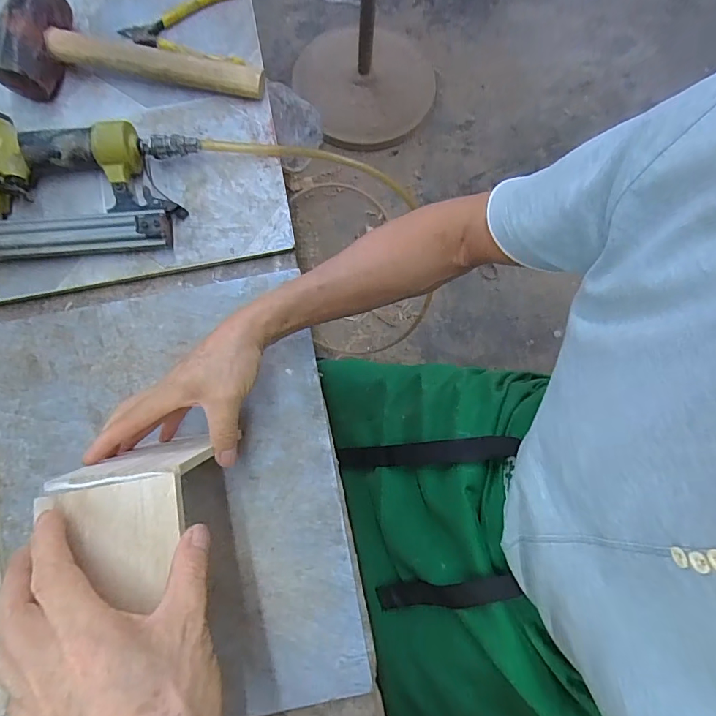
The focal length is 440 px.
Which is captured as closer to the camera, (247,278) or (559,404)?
(559,404)

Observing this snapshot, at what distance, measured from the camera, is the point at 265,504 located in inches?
16.57

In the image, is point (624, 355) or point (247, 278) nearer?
point (624, 355)

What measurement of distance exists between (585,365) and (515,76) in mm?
1314

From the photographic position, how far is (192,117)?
19.48 inches

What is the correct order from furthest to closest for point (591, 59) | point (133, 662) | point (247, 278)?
1. point (591, 59)
2. point (247, 278)
3. point (133, 662)

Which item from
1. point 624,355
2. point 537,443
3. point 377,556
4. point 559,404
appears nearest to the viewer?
point 624,355

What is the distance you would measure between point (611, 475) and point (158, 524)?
0.852ft

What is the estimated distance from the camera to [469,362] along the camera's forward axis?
1.15 meters

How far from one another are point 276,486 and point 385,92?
1.18m

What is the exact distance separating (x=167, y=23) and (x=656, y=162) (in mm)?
551

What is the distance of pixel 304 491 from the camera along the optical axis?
42.2cm

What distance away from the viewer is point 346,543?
0.42 meters

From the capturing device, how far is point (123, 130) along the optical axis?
0.44 m

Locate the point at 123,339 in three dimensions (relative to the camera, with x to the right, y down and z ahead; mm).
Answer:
(-242, -20, 452)

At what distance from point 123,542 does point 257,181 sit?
373 millimetres

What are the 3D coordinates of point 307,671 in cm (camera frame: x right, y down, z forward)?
(-4.4, 27.1, 39.4)

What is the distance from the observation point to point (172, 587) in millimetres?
236

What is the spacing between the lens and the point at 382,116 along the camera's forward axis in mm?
1235

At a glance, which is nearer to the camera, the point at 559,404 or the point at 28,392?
the point at 559,404

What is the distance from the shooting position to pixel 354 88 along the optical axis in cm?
120.7

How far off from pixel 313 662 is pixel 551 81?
151.8 centimetres

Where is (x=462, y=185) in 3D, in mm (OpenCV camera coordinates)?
(287, -477, 1206)
